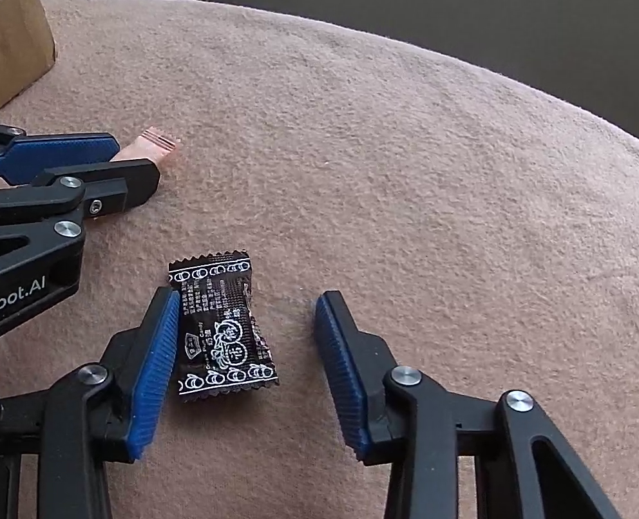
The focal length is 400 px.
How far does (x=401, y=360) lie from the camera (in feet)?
0.41

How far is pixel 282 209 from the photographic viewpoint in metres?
0.15

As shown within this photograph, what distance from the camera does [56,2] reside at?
22.3 cm

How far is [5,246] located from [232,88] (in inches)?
5.53

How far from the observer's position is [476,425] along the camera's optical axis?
0.08 meters

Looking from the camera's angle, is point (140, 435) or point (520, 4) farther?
point (520, 4)

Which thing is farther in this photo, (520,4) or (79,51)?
(520,4)

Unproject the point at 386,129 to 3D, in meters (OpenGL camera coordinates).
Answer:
(0.032, 0.058, -0.174)

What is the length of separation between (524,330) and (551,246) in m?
0.04

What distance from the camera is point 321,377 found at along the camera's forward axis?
0.394 ft

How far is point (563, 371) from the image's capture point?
0.13 m

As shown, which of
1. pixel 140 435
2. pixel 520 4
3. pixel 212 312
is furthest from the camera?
pixel 520 4

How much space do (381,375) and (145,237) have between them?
0.10 metres

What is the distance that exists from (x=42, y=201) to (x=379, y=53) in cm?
19.2

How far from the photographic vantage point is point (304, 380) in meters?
0.12

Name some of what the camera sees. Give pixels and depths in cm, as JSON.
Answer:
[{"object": "pink wrapper", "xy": [157, 143], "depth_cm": 15.3}]

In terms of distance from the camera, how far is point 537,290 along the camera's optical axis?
0.464 feet

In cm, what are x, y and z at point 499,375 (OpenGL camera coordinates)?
(6.4, -4.2, -12.5)
